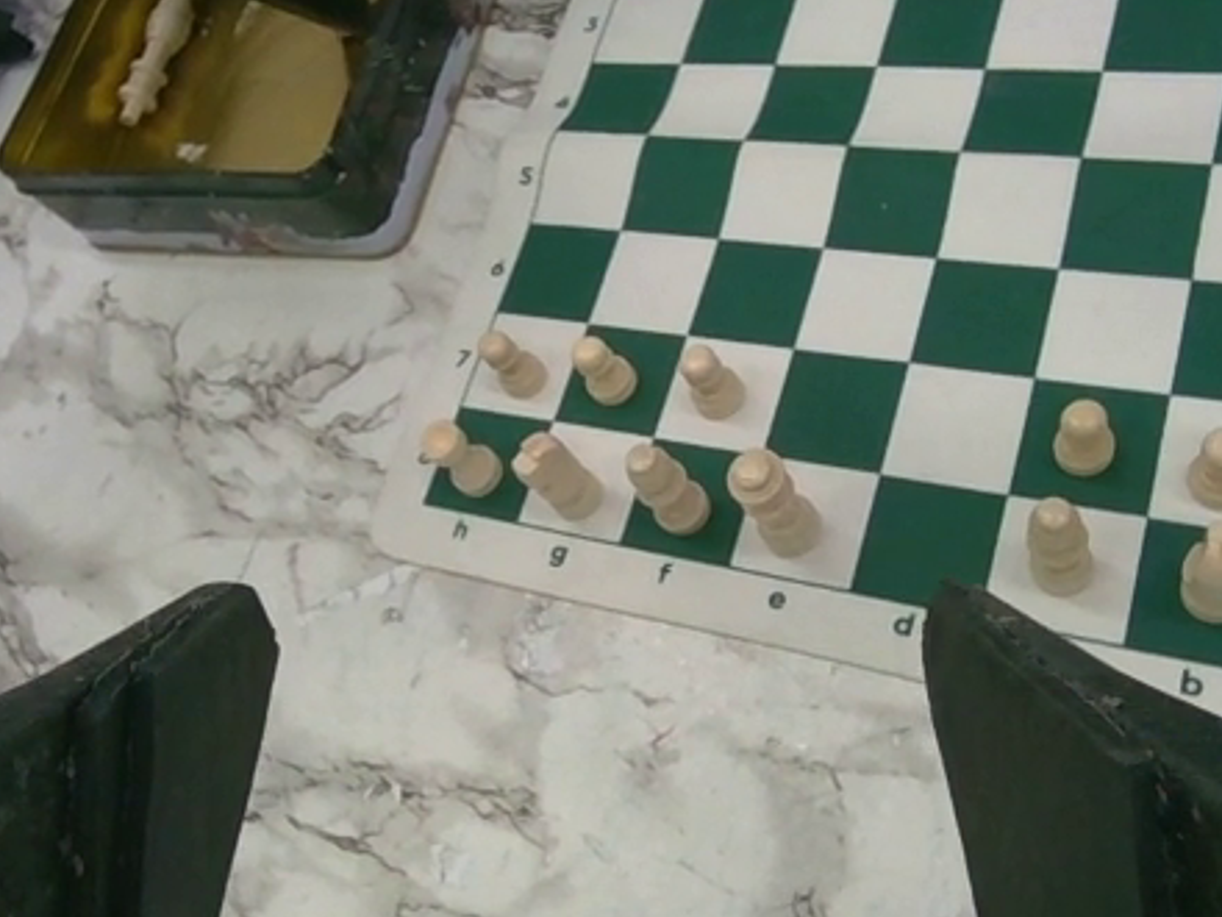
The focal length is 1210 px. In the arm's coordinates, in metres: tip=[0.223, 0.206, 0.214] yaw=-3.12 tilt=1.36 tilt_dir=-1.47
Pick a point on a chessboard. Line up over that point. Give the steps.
Chessboard: at (1023, 282)
Where the gripper would land: (877, 857)
Gap right in the image ≈ 0.061 m
Gap up in the image ≈ 0.162 m
Image right, in the arm's axes = (cos(yaw), sin(yaw)) = (cos(-3.12), sin(-3.12)) = (-1.000, -0.022)
Image up, in the arm's axes = (-sin(yaw), cos(yaw)) = (0.022, -1.000)
Move = gap right × image right + gap up × image up = 0.061 × (-1.000, -0.022) + 0.162 × (0.022, -1.000) = (-0.057, -0.163) m
New position = tip + move = (0.223, 0.206) + (-0.057, -0.163) = (0.166, 0.043) m
Length of the move = √((-0.057)² + (-0.163)²) = 0.173 m
Lined up to begin with (within 0.02 m)? 0.173 ≥ 0.02, so no
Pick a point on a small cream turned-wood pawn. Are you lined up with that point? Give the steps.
Small cream turned-wood pawn: at (665, 484)
Where the gripper would land: (877, 857)
Gap right in the image ≈ -0.046 m
Gap up in the image ≈ 0.101 m
Image right, in the arm's axes = (cos(yaw), sin(yaw)) = (cos(-3.12), sin(-3.12)) = (-1.000, -0.022)
Image up, in the arm's axes = (-sin(yaw), cos(yaw)) = (0.022, -1.000)
Move = gap right × image right + gap up × image up = -0.046 × (-1.000, -0.022) + 0.101 × (0.022, -1.000) = (0.048, -0.100) m
New position = tip + move = (0.223, 0.206) + (0.048, -0.100) = (0.271, 0.106) m
Length of the move = √(0.048² + (-0.100)²) = 0.111 m
Lined up (within 0.02 m)? 0.111 ≥ 0.02, so no
